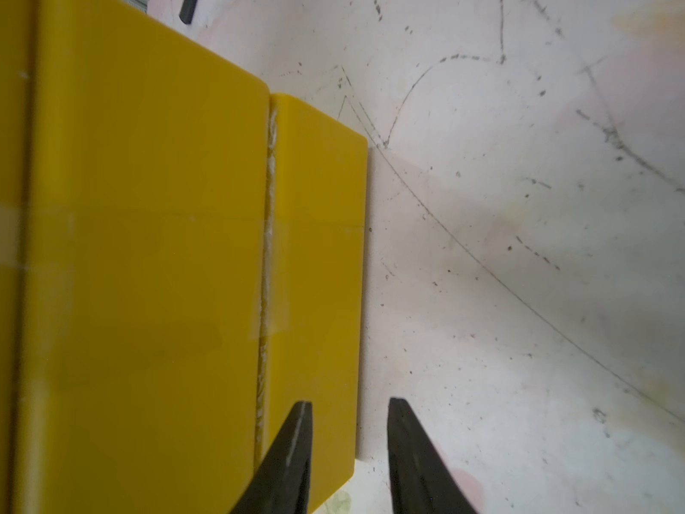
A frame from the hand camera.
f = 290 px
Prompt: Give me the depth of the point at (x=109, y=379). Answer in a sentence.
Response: The point at (x=109, y=379) is at a depth of 3.6 in.

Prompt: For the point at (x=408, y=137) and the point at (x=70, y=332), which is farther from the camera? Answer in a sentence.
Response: For the point at (x=408, y=137) versus the point at (x=70, y=332), the deeper object is the point at (x=408, y=137).

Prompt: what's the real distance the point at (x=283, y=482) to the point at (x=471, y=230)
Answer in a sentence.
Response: The segment joining the point at (x=283, y=482) and the point at (x=471, y=230) has a length of 5.1 in.

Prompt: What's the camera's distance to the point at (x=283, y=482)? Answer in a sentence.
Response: In this image, the depth of the point at (x=283, y=482) is roughly 2.5 in.

